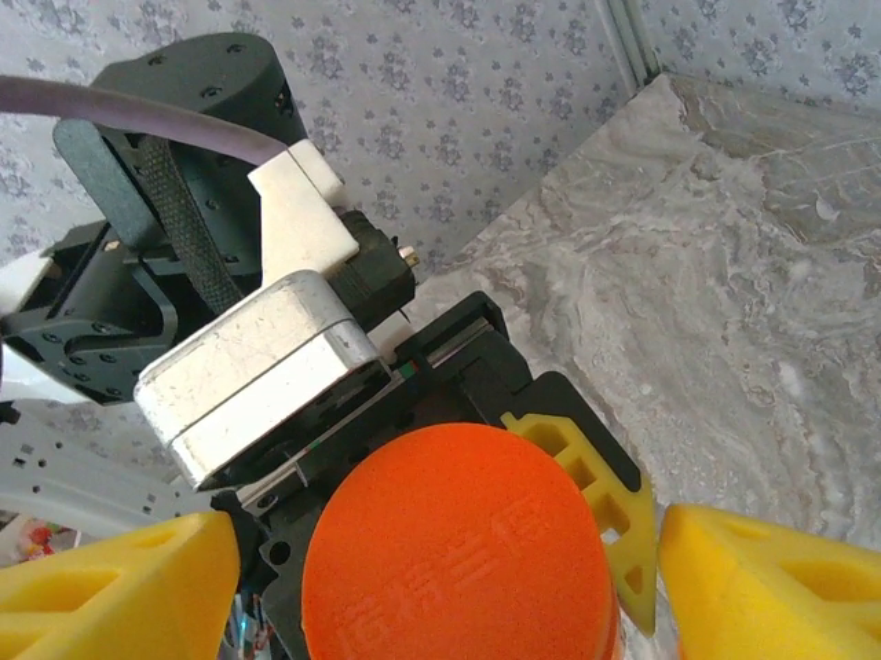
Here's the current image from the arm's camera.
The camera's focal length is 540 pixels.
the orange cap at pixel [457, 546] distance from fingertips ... 1 cm.
